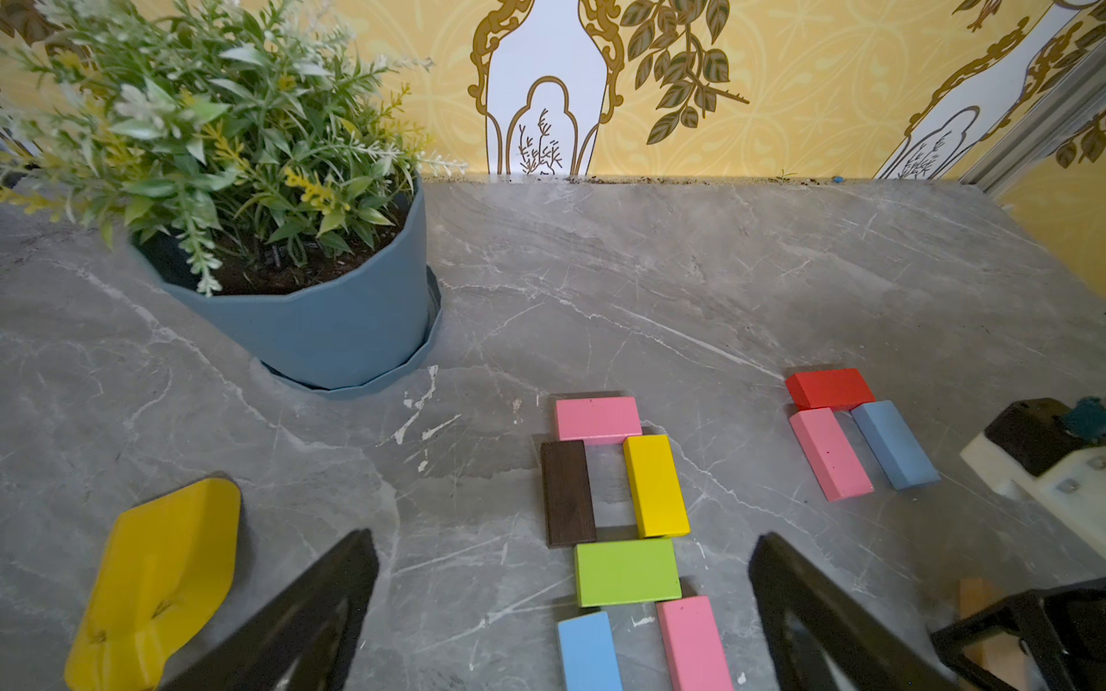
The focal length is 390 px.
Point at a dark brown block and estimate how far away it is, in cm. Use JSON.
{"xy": [570, 514], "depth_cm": 24.0}
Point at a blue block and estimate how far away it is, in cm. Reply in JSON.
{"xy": [893, 442], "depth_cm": 28.9}
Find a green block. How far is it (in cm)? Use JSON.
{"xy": [628, 572], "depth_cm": 22.7}
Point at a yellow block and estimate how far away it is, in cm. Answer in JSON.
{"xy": [654, 481], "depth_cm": 25.6}
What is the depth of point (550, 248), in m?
0.384
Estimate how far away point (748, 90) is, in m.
0.436
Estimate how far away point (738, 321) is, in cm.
36.1
